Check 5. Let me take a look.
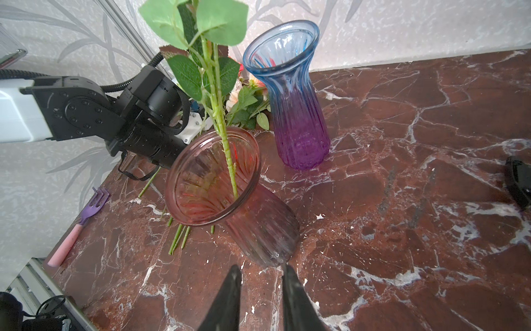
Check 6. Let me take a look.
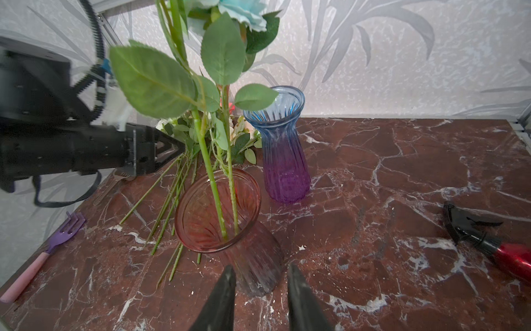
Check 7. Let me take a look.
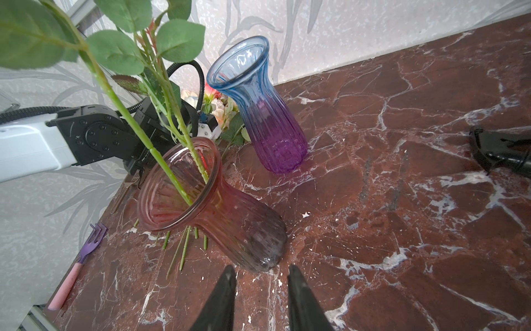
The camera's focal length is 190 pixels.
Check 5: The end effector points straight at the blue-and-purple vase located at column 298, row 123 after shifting 67 millimeters to the right and 12 millimeters up.
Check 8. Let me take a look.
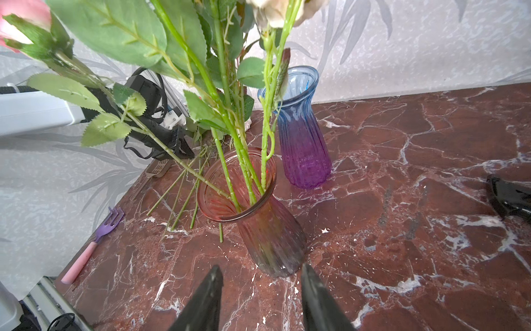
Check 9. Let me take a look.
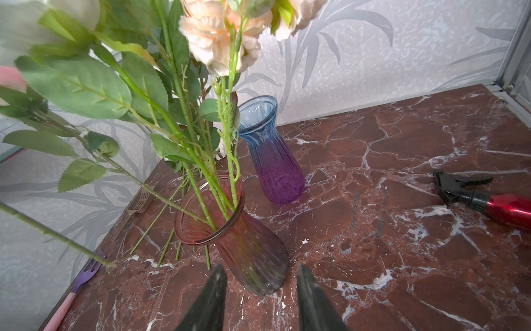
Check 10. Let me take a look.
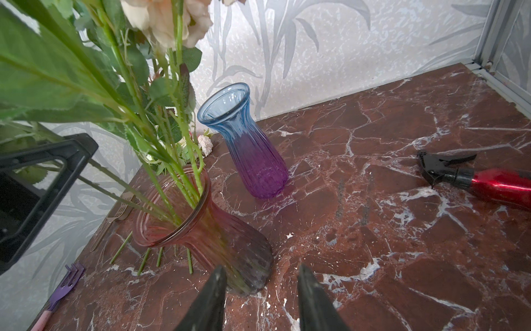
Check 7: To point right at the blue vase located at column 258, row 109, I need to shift 4 millimeters to the right and 31 millimeters up.
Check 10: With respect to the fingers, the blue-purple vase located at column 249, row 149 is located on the left.
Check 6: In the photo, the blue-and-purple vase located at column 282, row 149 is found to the right of the gripper.
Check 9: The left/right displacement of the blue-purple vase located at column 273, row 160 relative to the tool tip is 34 millimeters to the right.
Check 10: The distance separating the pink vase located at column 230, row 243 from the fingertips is 166 millimeters.
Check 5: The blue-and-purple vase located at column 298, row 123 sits 297 millimeters from the camera.
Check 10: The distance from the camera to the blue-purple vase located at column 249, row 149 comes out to 349 millimeters.
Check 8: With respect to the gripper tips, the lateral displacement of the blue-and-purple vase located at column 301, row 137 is 83 millimeters to the right.
